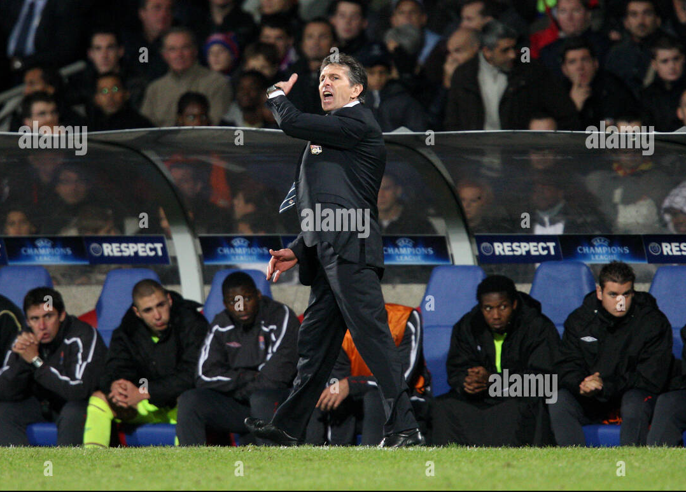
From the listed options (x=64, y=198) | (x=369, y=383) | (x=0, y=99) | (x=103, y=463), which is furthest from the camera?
(x=0, y=99)

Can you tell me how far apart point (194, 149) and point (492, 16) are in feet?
16.0

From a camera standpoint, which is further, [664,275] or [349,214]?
[664,275]

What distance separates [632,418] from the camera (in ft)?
49.8

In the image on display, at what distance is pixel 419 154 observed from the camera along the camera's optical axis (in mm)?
18019

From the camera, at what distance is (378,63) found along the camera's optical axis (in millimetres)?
20801

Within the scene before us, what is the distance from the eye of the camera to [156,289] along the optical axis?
17.4m

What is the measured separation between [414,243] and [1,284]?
131 inches

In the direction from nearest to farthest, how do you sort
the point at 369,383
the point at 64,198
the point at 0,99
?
the point at 369,383 → the point at 64,198 → the point at 0,99

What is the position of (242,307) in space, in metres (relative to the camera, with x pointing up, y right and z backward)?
(-0.42, -0.69, -16.79)

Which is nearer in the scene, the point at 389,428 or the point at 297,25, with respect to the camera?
the point at 389,428

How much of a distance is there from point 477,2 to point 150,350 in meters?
6.13

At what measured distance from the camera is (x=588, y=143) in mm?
16600

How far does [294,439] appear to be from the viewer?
12.0 metres

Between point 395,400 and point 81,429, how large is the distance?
5.53m

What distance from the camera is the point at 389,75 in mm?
20739

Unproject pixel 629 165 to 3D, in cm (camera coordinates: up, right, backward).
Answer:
(58, 208, -1787)

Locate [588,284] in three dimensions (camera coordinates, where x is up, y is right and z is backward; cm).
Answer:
(-27, 175, -1746)

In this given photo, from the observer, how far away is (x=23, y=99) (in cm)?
2096

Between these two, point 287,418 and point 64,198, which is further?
point 64,198

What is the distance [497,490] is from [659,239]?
9.20 metres

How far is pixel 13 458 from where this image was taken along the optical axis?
11.9 metres

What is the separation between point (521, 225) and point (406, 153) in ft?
4.81
